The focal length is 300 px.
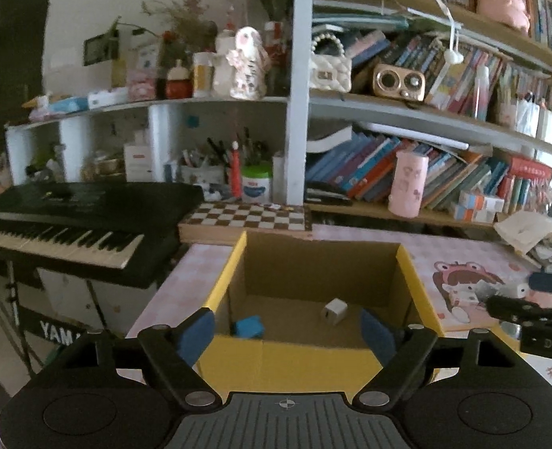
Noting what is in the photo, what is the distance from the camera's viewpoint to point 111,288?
3.306 ft

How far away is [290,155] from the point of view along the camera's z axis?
677mm

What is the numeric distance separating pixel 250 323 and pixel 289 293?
10.4 centimetres

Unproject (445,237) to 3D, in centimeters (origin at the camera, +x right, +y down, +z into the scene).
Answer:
(44.6, 3.1, 68.9)

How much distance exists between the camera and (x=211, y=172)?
859 millimetres

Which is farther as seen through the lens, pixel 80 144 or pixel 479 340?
pixel 80 144

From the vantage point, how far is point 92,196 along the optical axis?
738 millimetres

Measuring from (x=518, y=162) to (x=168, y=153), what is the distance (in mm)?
1103

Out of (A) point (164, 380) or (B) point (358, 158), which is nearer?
(A) point (164, 380)

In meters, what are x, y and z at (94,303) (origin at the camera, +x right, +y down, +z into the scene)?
(-0.756, 0.316, 1.028)

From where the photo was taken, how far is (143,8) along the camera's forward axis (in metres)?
0.697

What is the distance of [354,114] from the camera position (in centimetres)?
83.0

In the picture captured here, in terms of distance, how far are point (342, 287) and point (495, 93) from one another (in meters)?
0.718

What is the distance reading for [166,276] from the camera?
56.5 cm

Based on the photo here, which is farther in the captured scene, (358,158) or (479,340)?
(358,158)

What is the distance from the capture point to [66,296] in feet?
3.426

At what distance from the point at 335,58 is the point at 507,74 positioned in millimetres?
496

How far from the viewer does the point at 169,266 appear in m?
0.578

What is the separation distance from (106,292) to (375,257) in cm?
104.5

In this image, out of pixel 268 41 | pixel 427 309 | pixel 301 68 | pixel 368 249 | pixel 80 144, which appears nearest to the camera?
pixel 427 309

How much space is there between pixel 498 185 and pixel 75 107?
53.46 inches

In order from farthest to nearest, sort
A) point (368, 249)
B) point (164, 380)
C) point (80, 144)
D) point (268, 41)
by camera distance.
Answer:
1. point (80, 144)
2. point (268, 41)
3. point (368, 249)
4. point (164, 380)

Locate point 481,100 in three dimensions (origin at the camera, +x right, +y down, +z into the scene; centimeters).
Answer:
(53.6, -33.9, 59.6)
